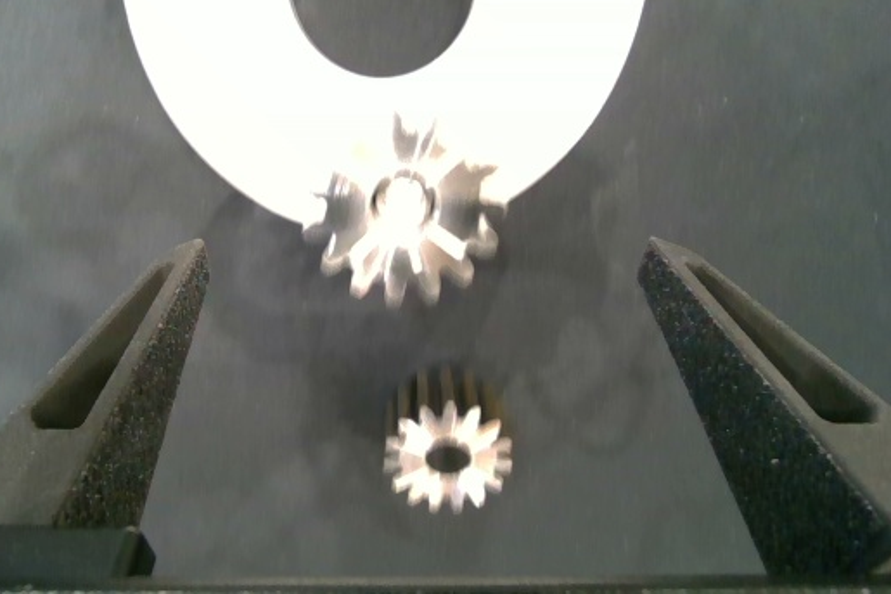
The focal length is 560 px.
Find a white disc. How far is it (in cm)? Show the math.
Position in the image: (274, 111)
Endpoints: (158, 96), (606, 96)
Apparent span = 606 − 158 = 448 px
Physical span ≈ 12.8 cm
Distance from the camera = focal length × physical span ÷ apparent span = 560 × 12.8 ÷ 448 = 16.0 cm
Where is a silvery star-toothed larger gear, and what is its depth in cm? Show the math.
Position in the image: (402, 210)
Endpoints: (348, 174), (472, 267)
Apparent span = √((472 − 348)² + (267 − 174)²) = 155 px
Physical span ≈ 4.5 cm
Distance from the camera = focal length × physical span ÷ apparent span = 560 × 4.5 ÷ 155 = 16.3 cm
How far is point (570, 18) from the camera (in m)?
0.151
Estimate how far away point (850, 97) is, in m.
0.159
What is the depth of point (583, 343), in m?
0.192
